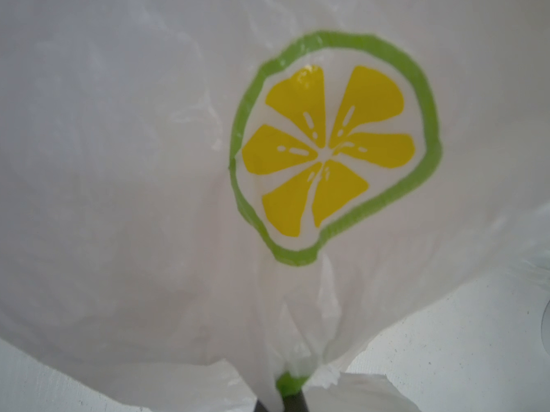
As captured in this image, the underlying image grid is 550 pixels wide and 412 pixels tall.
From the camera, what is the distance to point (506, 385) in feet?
1.175

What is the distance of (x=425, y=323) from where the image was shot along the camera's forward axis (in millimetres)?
314

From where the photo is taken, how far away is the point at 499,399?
35.2 cm

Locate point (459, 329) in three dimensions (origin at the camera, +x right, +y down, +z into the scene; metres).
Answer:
(0.219, 0.138, 0.333)

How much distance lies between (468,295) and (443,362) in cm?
8.2

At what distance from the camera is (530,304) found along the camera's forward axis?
38.6cm

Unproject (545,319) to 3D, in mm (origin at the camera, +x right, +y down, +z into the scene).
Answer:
(371, 146, 390)

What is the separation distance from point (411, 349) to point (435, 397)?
0.217 ft

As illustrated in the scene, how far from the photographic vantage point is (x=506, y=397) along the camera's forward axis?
35.7 centimetres

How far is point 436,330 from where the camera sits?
12.58 inches

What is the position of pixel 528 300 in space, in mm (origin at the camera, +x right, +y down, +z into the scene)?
(341, 120, 383)

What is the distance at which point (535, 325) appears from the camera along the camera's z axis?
0.387 m

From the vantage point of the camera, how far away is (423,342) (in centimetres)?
31.1

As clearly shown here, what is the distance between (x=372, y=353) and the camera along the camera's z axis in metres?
0.284
